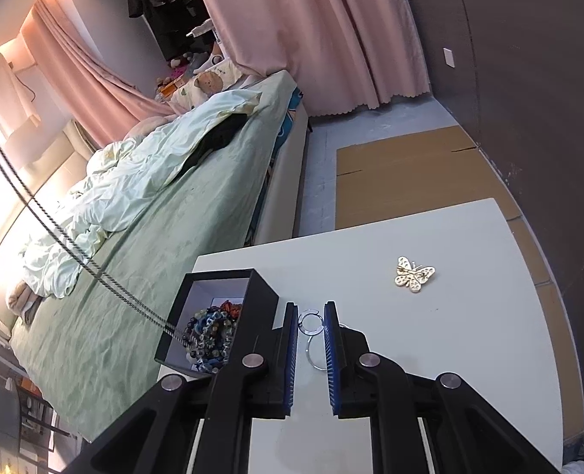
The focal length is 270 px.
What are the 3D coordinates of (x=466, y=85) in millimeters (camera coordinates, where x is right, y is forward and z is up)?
(728, 806, 657)

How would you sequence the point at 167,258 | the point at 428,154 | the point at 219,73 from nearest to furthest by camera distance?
1. the point at 167,258
2. the point at 428,154
3. the point at 219,73

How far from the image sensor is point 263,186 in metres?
0.79

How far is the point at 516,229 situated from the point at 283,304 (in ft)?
2.63

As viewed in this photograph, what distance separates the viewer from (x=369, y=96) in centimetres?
136.9

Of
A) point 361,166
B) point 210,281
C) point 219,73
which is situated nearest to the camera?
point 210,281

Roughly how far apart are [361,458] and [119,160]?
5.309ft

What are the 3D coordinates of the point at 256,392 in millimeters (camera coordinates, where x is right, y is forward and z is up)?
(-11, 68, -46)

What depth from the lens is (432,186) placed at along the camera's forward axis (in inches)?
35.45

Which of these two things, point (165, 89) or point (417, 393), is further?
point (165, 89)

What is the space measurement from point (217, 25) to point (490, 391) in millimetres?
1675

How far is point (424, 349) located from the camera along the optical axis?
0.19m

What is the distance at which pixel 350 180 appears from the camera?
112.1 cm

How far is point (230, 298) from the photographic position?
32.6 cm

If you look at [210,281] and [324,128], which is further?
[324,128]

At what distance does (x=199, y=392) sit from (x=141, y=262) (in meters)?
0.53

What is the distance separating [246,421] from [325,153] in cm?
140.5

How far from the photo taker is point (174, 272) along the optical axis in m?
0.43

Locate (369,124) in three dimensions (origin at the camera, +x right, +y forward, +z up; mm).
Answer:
(442, 1398, 660)

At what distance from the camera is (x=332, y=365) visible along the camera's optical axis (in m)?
0.08

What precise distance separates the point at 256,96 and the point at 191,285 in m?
0.72

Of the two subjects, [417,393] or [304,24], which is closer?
[417,393]

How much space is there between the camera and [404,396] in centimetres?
5.9
